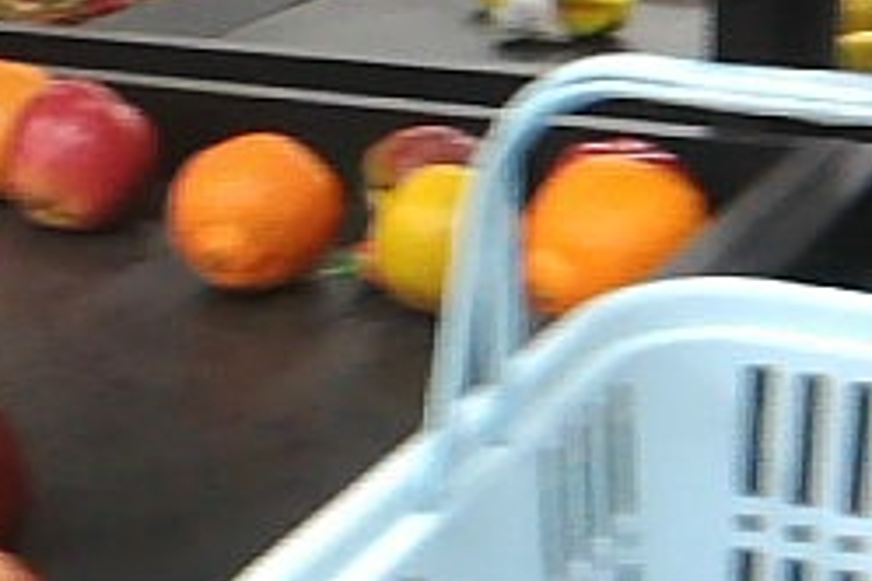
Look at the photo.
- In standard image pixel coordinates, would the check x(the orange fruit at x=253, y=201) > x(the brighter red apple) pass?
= yes
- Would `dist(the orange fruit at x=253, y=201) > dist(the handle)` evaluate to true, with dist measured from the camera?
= yes
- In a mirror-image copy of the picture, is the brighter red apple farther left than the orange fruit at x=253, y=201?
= no
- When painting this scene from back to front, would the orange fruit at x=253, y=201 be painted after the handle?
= no
